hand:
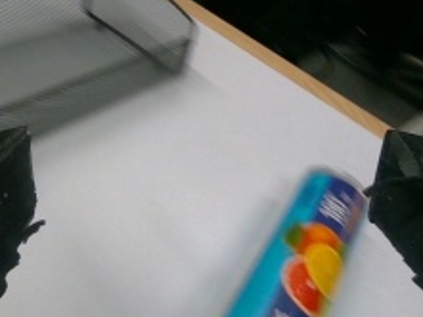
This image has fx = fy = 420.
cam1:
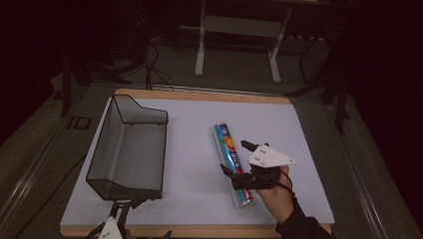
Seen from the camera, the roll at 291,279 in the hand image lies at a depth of 25 centimetres.
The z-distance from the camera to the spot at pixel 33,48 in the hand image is 44 centimetres.
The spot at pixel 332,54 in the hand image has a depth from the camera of 215 centimetres.
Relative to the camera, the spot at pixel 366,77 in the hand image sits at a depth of 206 centimetres.
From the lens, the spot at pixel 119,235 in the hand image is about 31 centimetres away.
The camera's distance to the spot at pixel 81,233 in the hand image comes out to 30 centimetres.
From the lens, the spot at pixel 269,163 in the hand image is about 41 centimetres away.
